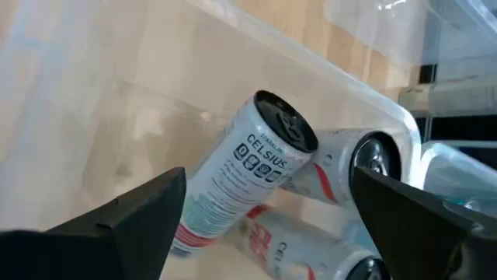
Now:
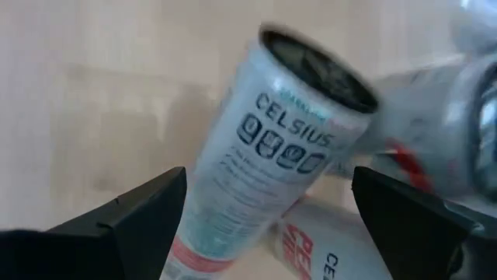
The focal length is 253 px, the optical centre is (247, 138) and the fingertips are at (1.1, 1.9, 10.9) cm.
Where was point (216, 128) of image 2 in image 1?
[219, 146]
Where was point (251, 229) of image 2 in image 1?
[230, 216]
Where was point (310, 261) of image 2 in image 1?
[267, 248]
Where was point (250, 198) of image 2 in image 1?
[234, 194]
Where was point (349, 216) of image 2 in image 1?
[299, 222]
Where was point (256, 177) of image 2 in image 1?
[240, 180]
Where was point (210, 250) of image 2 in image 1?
[198, 227]
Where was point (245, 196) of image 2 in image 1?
[231, 192]
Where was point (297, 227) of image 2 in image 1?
[261, 225]
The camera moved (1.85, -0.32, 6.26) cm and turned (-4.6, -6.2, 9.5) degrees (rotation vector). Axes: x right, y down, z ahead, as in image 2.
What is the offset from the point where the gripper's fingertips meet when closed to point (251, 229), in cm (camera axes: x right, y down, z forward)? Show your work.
In image 1: (230, 216)
Lens distortion: small
Corrected for the turn = (230, 216) rotated by (4.6, 6.2, -9.5) degrees = (269, 194)
Parallax in y = 194 − 229 = -35 px
Pixels from centre = 194 − 138 = 56 px
Depth = (focal length × move down − pixels from centre × move ahead) / parallax = (253 × (-0.32) − 56 × 6.26) / (-35) = (-80.96 − 350.56) / (-35) = -431.52 / (-35) = 12.3 cm
Right of the camera = (x − centre x) × depth / focal length = (251 − 247) × 12.3 / 253 = 0.2 cm
Down from the camera = (y − centre y) × depth / focal length = (229 − 138) × 12.3 / 253 = 4.4 cm
From the fingertips = (right, down, depth) − fingertips = (0.2, 4.4, 12.3) − (1.1, 1.9, 10.9) = (-0.9, 2.5, 1.4) cm
Would the fingertips close on that exact spot? no
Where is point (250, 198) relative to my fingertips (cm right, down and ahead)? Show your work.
In image 1: (234, 194)
Lens distortion: small
Corrected for the turn = (234, 194) rotated by (4.6, 6.2, -9.5) degrees = (269, 172)
Parallax in y = 172 − 198 = -26 px
Pixels from centre = 172 − 138 = 34 px
Depth = (focal length × move down − pixels from centre × move ahead) / parallax = (253 × (-0.32) − 34 × 6.26) / (-26) = (-80.96 − 212.84) / (-26) = -293.8 / (-26) = 11.3 cm
Right of the camera = (x − centre x) × depth / focal length = (250 − 247) × 11.3 / 253 = 0.1 cm
Down from the camera = (y − centre y) × depth / focal length = (198 − 138) × 11.3 / 253 = 2.7 cm
From the fingertips = (right, down, depth) − fingertips = (0.1, 2.7, 11.3) − (1.1, 1.9, 10.9) = (-1.0, 0.8, 0.4) cm
Would the fingertips close on that exact spot? yes
